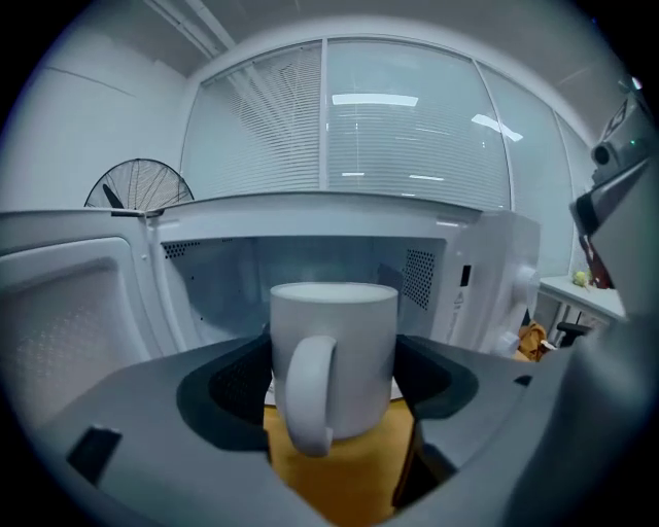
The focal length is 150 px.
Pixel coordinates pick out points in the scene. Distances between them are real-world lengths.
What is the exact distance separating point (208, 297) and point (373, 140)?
2.835ft

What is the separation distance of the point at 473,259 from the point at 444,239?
4.2 cm

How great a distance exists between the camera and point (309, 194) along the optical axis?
0.108 metres

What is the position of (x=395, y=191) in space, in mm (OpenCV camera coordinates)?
(302, -330, 659)

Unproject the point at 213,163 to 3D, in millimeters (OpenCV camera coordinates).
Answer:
(-741, -628, 743)

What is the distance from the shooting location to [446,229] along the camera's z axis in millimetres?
119

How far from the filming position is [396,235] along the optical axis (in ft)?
0.384

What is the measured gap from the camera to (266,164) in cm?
71.3

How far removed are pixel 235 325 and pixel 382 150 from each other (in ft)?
2.836

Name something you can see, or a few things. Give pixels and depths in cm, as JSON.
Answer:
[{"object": "white cup", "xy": [335, 354], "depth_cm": 7.6}]

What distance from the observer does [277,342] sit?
3.59 inches

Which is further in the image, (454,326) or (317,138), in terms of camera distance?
(317,138)

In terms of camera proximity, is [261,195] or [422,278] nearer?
[261,195]

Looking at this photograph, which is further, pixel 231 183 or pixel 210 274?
pixel 231 183

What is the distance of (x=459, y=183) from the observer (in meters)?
0.601

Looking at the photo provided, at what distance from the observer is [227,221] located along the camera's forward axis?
4.25 inches

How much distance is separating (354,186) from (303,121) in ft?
1.521

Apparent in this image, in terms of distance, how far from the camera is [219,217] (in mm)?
107
